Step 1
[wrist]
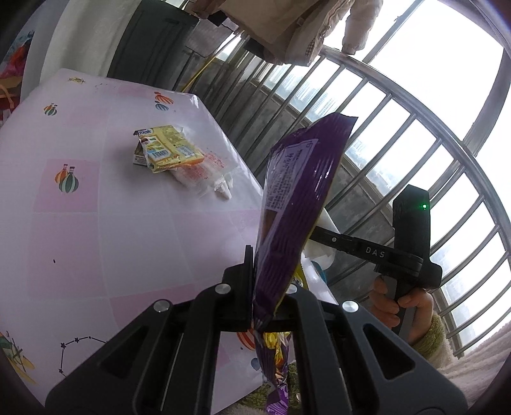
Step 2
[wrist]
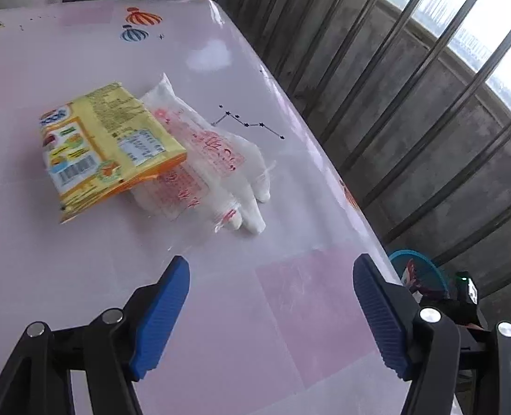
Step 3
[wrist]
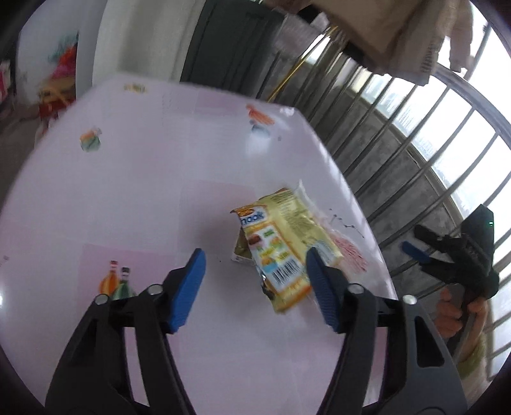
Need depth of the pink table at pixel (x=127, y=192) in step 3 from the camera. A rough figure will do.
~188 mm

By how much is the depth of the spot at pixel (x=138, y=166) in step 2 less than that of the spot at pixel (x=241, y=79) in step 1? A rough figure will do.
1167 mm

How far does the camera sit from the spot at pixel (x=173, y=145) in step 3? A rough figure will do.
~261 mm

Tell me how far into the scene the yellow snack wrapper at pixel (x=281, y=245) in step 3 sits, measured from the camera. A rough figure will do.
~171 mm

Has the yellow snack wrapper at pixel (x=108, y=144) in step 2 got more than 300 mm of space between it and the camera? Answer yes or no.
no

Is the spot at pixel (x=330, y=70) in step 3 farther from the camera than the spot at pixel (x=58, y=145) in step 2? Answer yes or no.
yes

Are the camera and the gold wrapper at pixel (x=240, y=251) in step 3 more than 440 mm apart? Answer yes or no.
no

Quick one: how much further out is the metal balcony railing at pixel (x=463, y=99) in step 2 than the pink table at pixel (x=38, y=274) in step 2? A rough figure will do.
~393 mm

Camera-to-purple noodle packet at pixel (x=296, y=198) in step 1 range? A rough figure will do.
~66 mm

